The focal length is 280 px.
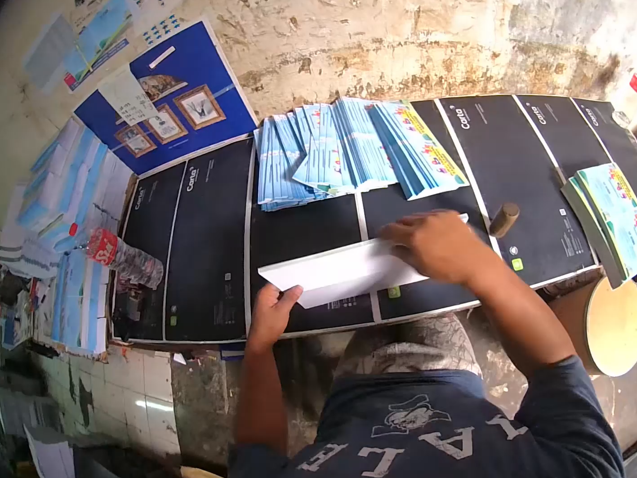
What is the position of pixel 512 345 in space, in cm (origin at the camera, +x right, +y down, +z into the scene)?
(23.3, 13.3, 26.1)

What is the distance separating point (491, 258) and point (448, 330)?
31.1 centimetres

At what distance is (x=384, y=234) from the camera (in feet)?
1.139

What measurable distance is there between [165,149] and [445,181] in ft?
3.003

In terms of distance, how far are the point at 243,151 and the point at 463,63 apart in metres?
0.717

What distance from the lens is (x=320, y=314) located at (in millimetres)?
572

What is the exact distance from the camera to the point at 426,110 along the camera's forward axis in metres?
0.704

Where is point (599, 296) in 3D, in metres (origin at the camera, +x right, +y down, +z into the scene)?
(0.904, 0.195, 0.533)

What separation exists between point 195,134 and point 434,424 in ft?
3.198

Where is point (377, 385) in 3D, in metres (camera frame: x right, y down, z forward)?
(0.107, 0.285, 0.476)

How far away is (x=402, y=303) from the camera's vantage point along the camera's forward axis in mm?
541

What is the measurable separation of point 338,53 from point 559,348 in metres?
0.768

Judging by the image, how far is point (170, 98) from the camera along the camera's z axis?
0.665 meters

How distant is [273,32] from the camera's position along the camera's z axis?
0.535 m

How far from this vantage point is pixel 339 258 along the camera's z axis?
0.393 metres

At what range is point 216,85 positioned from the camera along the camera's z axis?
0.656m

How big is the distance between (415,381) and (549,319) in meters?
0.287

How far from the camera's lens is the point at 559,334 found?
8.92 inches
